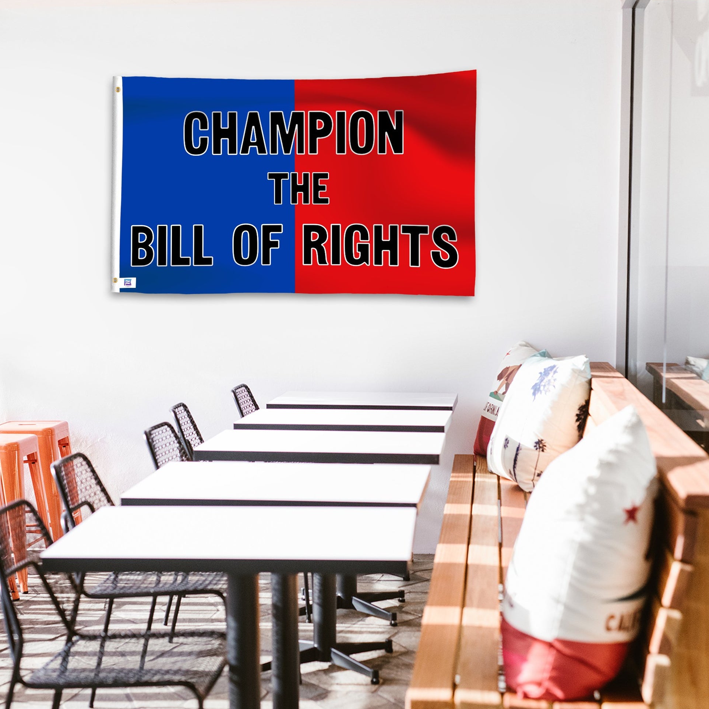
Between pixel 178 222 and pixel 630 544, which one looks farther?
pixel 178 222

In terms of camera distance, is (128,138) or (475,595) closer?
(475,595)

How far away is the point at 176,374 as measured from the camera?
14.7 ft

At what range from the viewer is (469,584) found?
7.32 ft

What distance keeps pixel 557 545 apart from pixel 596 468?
17 centimetres

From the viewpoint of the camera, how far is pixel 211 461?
277 centimetres

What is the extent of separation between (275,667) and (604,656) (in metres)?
1.08

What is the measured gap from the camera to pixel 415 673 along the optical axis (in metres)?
1.65

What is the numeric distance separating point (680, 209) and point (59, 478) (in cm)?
232

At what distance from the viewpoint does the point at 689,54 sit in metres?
2.61

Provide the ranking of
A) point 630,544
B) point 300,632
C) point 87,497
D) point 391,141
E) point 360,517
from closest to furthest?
point 630,544 < point 360,517 < point 87,497 < point 300,632 < point 391,141

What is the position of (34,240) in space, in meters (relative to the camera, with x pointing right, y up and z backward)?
(-1.88, 0.67, -4.50)

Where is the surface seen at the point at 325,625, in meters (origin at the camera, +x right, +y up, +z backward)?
(-0.11, -1.03, -2.93)

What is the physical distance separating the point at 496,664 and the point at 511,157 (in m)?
3.07

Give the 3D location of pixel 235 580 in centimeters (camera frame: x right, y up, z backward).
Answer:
(-30, -57, -193)

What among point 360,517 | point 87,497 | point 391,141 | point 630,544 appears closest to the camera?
point 630,544

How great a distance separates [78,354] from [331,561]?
332 cm

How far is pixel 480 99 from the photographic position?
417 centimetres

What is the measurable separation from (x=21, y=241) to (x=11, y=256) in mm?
109

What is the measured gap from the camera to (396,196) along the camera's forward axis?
4.23 meters

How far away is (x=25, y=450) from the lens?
388 centimetres

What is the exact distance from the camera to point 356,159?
167 inches

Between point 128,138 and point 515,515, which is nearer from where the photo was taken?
point 515,515
